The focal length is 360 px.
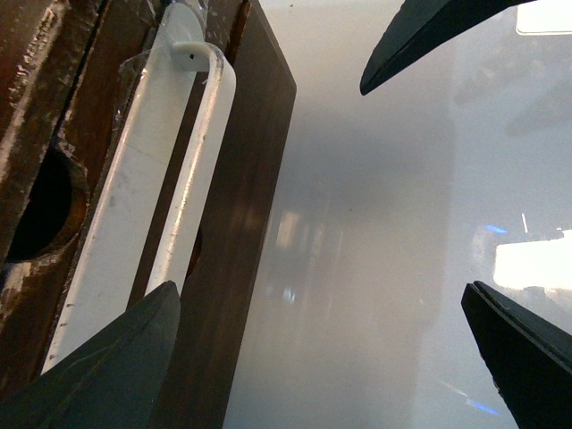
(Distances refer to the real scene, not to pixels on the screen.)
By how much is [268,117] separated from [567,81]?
22.8cm

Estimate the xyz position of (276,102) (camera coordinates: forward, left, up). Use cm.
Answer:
(28.8, 0.7, 9.5)

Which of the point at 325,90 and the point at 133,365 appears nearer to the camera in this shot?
the point at 133,365

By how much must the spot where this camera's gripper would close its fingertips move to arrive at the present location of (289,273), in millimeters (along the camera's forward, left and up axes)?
(194, 6, -23)

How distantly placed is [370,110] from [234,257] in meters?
0.18

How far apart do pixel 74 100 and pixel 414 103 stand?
0.863 feet

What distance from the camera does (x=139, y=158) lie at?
148 mm

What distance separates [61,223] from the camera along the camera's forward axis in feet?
0.44

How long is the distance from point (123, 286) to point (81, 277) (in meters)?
0.02

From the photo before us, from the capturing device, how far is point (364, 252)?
11.04 inches

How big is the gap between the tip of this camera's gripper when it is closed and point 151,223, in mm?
88

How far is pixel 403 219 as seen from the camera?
0.912 ft

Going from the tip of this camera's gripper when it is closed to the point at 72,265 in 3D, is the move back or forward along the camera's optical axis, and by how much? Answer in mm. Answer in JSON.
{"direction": "forward", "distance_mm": 27}

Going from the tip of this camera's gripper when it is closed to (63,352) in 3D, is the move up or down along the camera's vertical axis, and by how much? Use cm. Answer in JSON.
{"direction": "down", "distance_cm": 2.6}

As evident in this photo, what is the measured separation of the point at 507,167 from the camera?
0.865 ft

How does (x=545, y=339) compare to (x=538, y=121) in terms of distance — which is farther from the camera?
(x=538, y=121)

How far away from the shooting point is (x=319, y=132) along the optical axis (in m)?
0.32

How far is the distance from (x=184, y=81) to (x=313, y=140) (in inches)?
6.86

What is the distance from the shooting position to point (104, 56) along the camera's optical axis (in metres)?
0.13

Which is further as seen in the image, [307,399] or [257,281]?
[257,281]

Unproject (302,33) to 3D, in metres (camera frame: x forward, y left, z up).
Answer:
(0.363, -0.017, 0.190)

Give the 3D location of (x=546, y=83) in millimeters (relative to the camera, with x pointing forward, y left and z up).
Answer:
(272, -201, 105)

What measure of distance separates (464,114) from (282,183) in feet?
0.52

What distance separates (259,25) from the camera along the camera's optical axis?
23.5 cm

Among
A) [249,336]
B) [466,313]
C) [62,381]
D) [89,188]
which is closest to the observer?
[62,381]

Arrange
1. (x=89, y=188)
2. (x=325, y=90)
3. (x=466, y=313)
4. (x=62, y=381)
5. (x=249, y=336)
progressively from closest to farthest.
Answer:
(x=62, y=381) → (x=466, y=313) → (x=89, y=188) → (x=249, y=336) → (x=325, y=90)

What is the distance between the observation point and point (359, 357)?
25.9 centimetres
